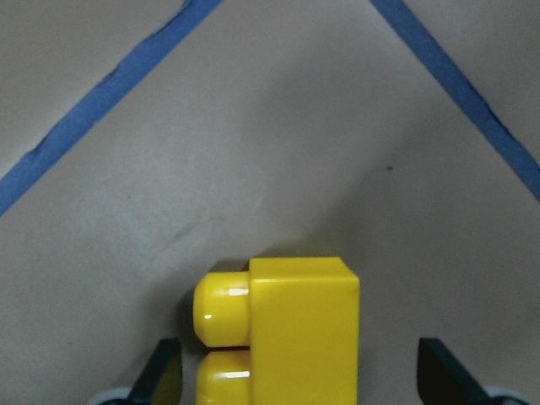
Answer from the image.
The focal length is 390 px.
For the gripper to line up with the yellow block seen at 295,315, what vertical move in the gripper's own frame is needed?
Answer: up: 2.3 cm
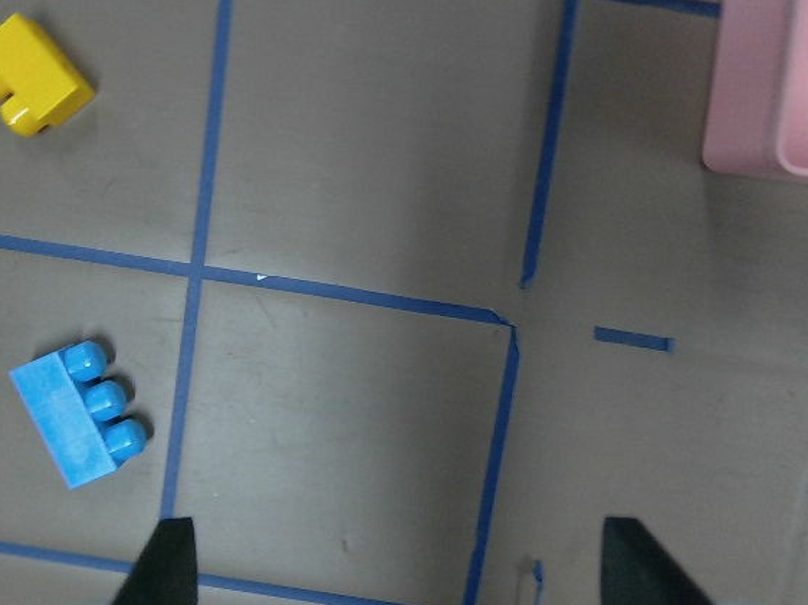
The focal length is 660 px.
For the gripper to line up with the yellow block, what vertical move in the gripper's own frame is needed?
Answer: up: 17.3 cm
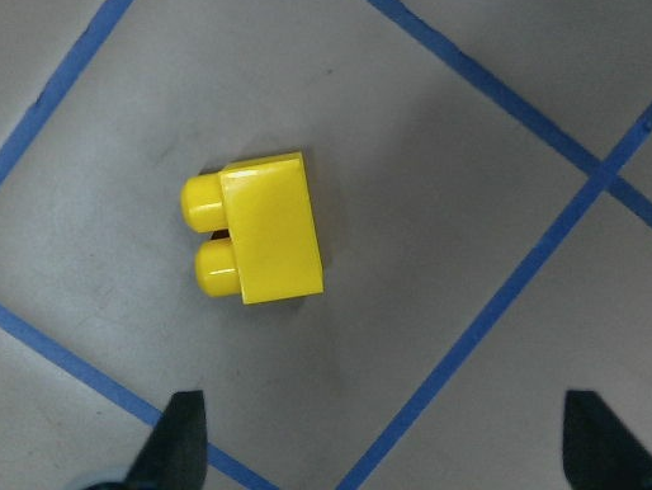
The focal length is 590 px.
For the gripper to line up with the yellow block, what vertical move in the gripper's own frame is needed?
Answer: up: 4.3 cm
